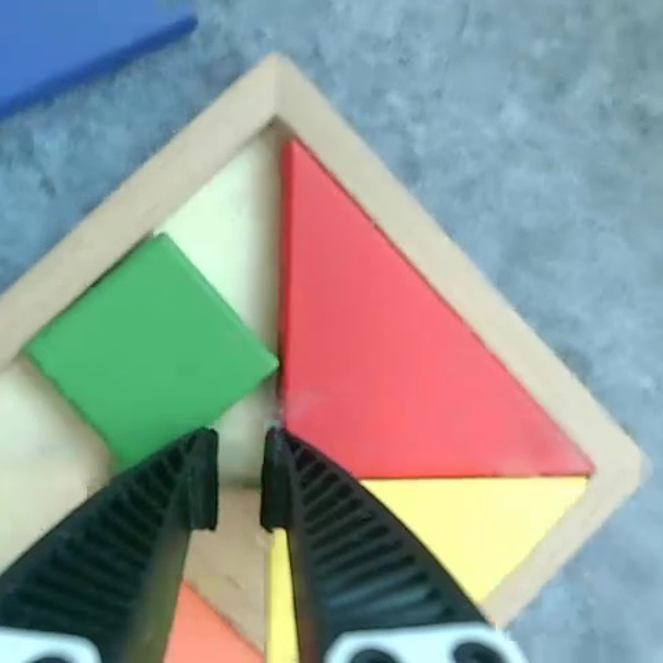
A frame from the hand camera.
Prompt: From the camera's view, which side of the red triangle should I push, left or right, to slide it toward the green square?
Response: right

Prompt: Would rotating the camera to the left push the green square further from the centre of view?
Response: no

